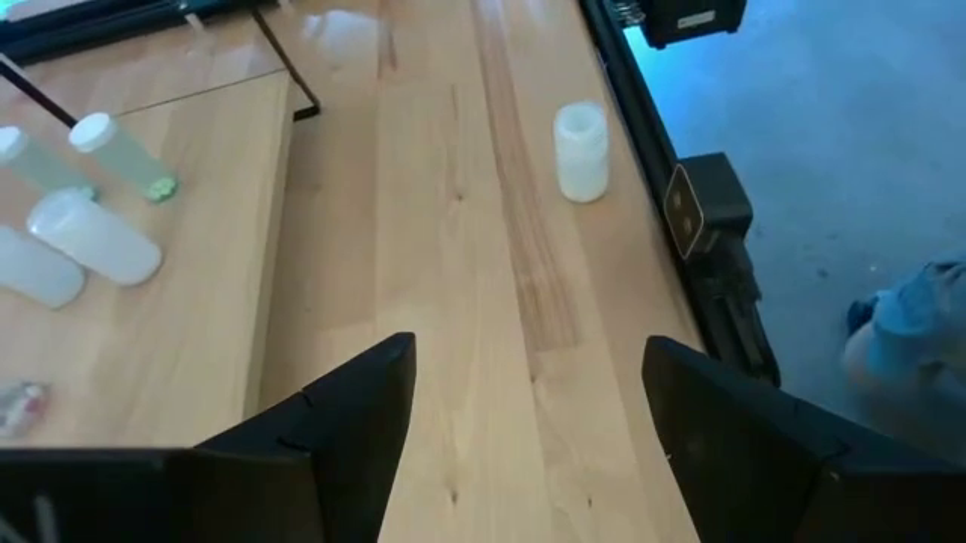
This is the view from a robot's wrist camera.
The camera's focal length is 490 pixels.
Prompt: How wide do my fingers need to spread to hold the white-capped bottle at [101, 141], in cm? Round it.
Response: 3 centimetres wide.

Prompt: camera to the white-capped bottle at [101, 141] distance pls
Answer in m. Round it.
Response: Looks like 0.30 metres.

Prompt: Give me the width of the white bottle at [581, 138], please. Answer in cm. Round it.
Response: Looks like 3 centimetres.

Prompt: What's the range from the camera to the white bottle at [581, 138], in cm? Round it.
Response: Its depth is about 28 centimetres.

